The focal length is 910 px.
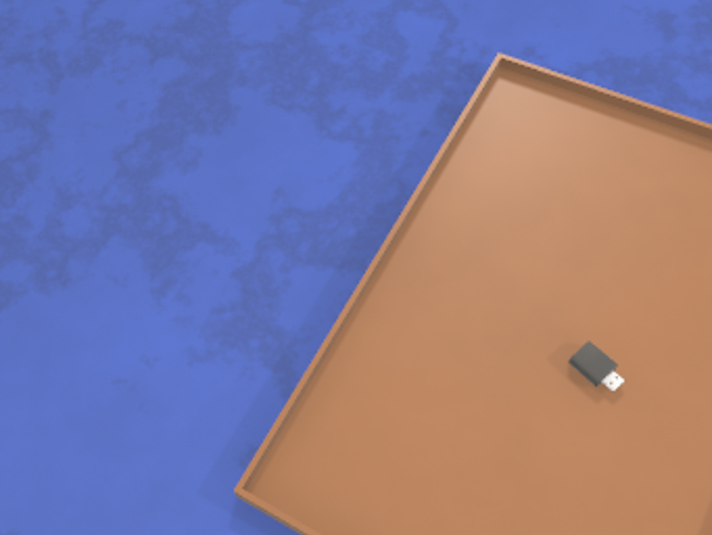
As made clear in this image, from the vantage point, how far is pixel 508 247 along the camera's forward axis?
1.620ft

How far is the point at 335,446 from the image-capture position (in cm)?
44.4

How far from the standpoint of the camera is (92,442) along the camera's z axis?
1.479 feet

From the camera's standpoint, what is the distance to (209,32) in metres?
0.584

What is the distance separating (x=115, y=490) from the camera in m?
0.439

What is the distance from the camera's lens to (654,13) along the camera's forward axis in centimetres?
57.4

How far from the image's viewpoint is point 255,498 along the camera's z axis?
0.424 meters

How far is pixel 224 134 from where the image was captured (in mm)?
542

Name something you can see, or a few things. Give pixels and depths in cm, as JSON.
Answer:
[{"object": "plug", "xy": [596, 366], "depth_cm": 45.2}, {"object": "tray", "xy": [493, 406], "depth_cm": 45.1}]
